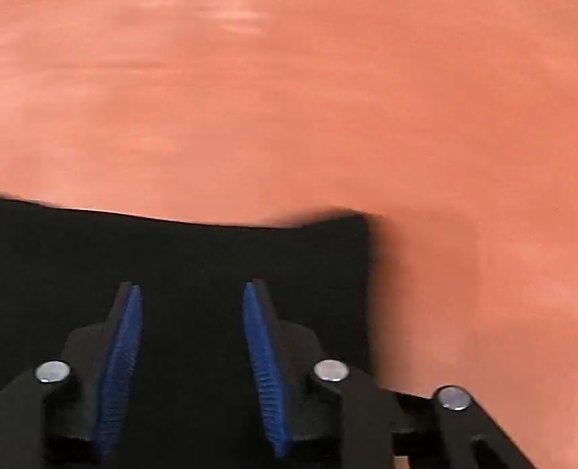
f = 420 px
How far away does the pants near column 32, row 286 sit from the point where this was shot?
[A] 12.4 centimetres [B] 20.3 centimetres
B
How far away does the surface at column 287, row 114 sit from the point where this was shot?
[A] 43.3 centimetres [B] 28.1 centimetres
B
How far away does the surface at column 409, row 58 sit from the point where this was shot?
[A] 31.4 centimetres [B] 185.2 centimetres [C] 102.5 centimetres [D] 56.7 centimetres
A
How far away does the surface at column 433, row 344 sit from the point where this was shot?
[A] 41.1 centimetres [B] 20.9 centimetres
B
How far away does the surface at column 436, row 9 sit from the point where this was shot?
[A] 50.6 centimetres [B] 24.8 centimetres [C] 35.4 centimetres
C
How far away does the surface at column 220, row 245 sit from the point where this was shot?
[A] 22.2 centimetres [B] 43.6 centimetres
A
